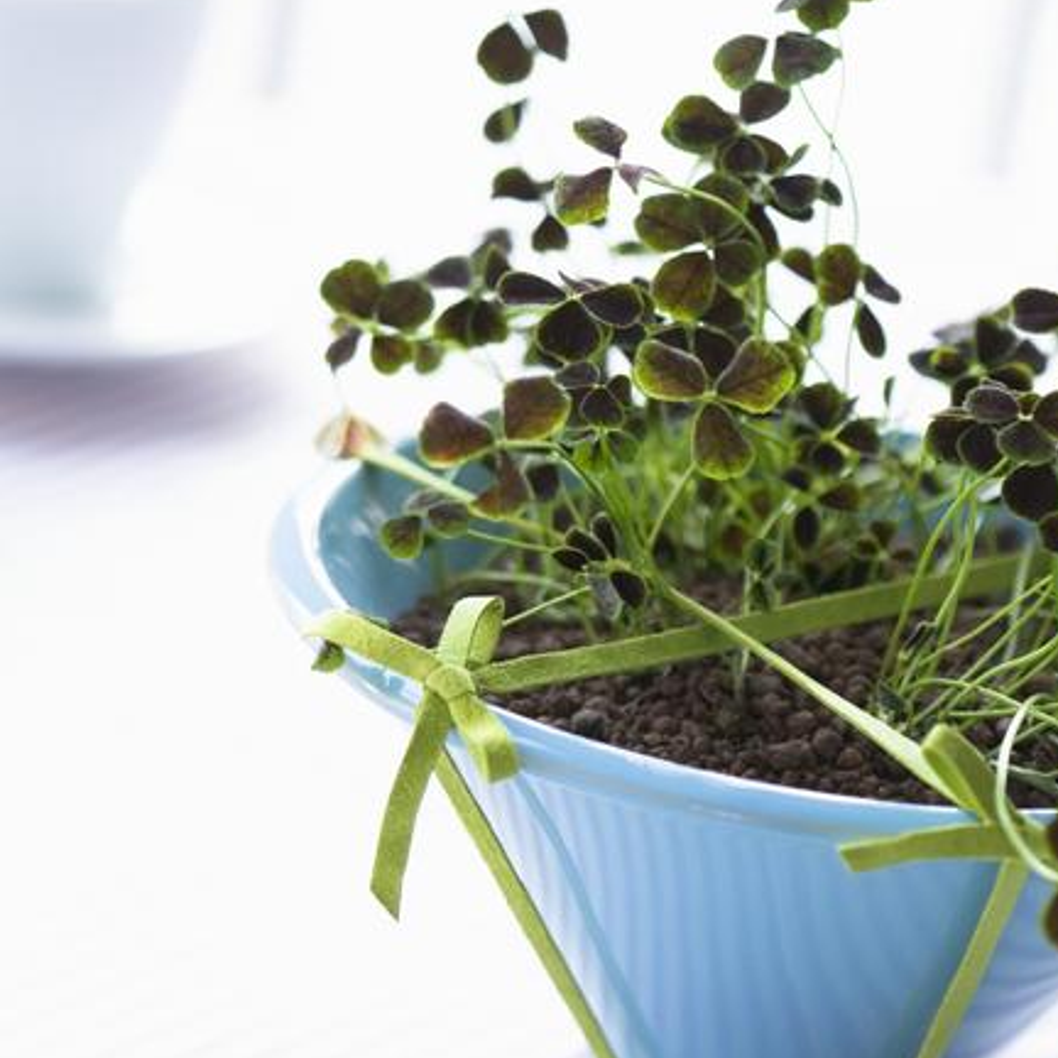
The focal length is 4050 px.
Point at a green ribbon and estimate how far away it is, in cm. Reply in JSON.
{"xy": [709, 633], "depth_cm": 59.3}
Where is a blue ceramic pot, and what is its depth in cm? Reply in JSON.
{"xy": [753, 890], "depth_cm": 56.7}
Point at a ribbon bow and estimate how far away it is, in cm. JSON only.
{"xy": [432, 721], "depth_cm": 56.5}
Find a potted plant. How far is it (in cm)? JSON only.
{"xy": [853, 603], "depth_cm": 61.1}
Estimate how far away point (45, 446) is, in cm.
83.2
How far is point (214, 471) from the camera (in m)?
0.831
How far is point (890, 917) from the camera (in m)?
0.566
